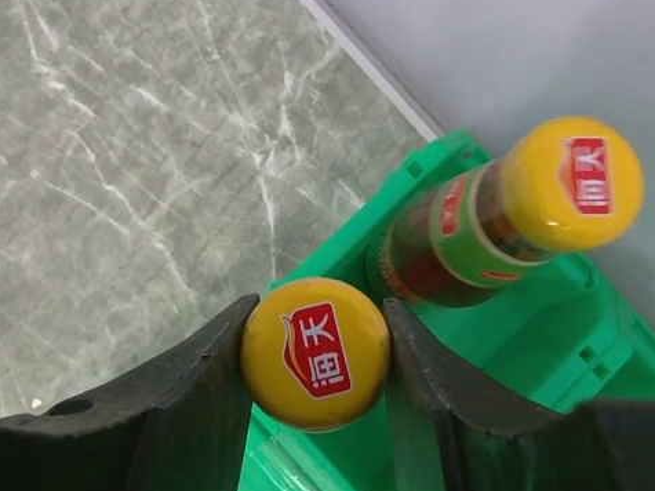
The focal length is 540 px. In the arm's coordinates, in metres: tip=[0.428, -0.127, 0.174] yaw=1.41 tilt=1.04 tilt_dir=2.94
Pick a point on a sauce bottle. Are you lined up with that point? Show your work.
Sauce bottle: at (316, 355)
Where the gripper would land if it went straight down: (319, 311)
Gap right in the picture ~ -0.001 m
Gap up in the picture ~ -0.011 m
Picture right, in the arm's axes = (cos(yaw), sin(yaw)) = (cos(1.41), sin(1.41)) = (0.160, 0.987)
Picture up, in the arm's axes = (-sin(yaw), cos(yaw)) = (-0.987, 0.160)
Move = gap right * picture right + gap up * picture up = -0.001 * (0.160, 0.987) + (-0.011) * (-0.987, 0.160) = (0.011, -0.003) m
Target = tip + move = (0.428, -0.127) + (0.011, -0.003) = (0.439, -0.130) m
Length of the move = sqrt(0.011**2 + (-0.003)**2) = 0.011 m
Lined up (within 0.02 m)? 0.011 < 0.02, so yes
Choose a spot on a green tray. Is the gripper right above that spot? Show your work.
Green tray: at (611, 348)
Where the gripper would land if it went straight down: (319, 311)
Gap right in the picture ~ 0.133 m
Gap up in the picture ~ -0.012 m
Picture right, in the arm's axes = (cos(yaw), sin(yaw)) = (cos(1.41), sin(1.41)) = (0.160, 0.987)
Picture up, in the arm's axes = (-sin(yaw), cos(yaw)) = (-0.987, 0.160)
Move = gap right * picture right + gap up * picture up = 0.133 * (0.160, 0.987) + (-0.012) * (-0.987, 0.160) = (0.033, 0.129) m
Target = tip + move = (0.428, -0.127) + (0.033, 0.129) = (0.461, 0.002) m
Length of the move = sqrt(0.033**2 + 0.129**2) = 0.133 m
Lined up (within 0.02 m)? 0.133 >= 0.02, so no
